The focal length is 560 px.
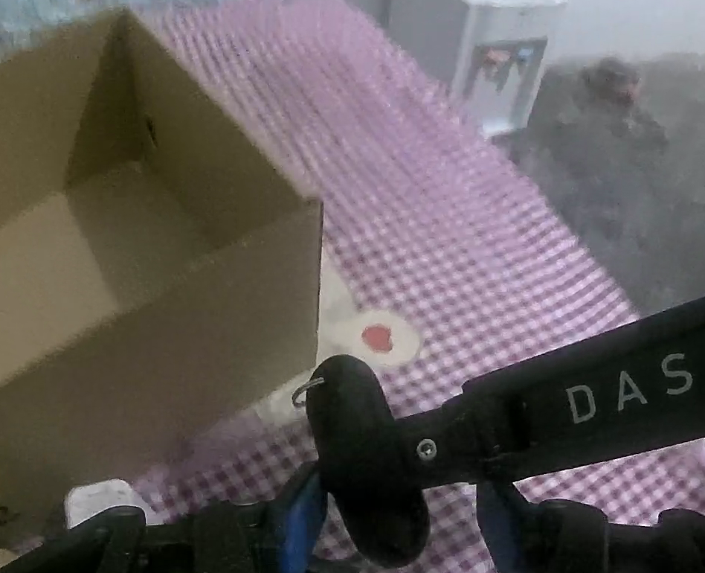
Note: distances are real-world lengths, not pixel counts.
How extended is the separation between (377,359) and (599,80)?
1.41 m

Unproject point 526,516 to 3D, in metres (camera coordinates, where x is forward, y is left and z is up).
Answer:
(0.098, -0.033, -0.044)

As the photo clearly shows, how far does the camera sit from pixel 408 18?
1.00m

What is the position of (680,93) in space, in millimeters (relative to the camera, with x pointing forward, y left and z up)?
(1453, -989, 629)

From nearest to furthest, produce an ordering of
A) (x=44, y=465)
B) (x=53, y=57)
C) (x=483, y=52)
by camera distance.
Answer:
(x=44, y=465) → (x=53, y=57) → (x=483, y=52)

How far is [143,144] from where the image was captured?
0.34m

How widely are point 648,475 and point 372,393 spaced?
17.6cm

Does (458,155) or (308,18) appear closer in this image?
(458,155)

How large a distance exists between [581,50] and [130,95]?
140.8 centimetres

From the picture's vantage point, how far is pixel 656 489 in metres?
0.23

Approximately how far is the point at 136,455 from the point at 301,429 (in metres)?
0.07

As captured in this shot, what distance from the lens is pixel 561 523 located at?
0.09 metres

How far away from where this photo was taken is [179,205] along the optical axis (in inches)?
12.65

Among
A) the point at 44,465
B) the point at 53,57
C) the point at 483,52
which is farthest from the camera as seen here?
the point at 483,52

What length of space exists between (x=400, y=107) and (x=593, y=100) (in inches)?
46.04

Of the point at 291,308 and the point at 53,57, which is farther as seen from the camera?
the point at 53,57

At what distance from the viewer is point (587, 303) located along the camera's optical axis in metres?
0.30

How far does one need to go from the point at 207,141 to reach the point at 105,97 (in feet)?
0.43

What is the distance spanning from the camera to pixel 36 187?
31.7 centimetres

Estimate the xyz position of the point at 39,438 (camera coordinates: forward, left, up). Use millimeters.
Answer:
(170, 112, -50)

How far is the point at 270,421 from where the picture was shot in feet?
0.81

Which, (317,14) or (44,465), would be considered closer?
(44,465)

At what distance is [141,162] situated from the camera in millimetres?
346
